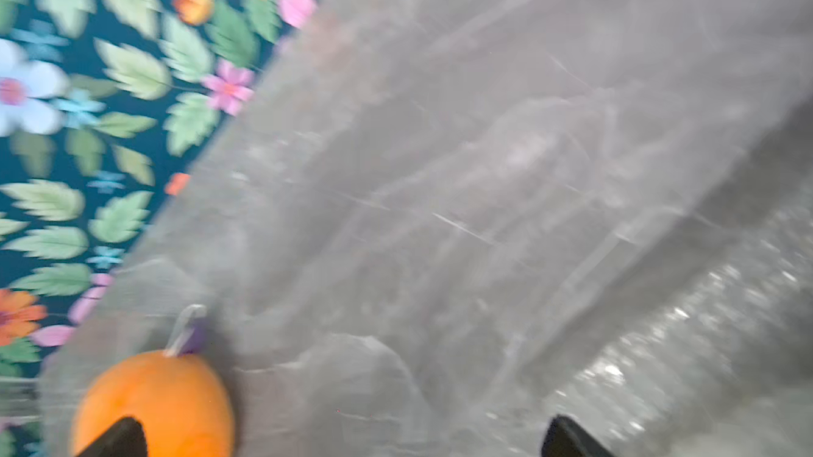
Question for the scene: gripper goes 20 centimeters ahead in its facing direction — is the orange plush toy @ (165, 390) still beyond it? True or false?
False
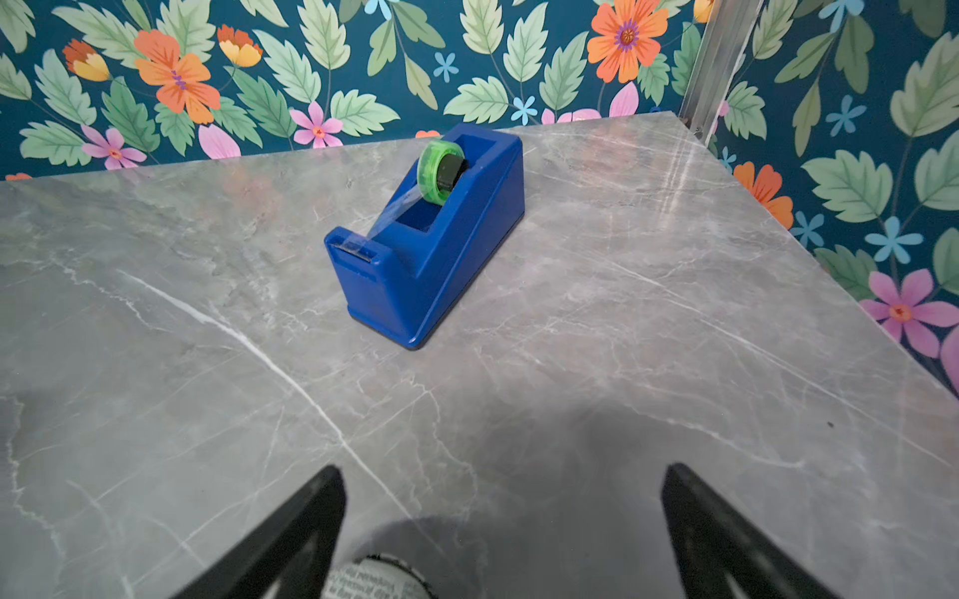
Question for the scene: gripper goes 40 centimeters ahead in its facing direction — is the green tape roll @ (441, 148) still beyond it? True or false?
False
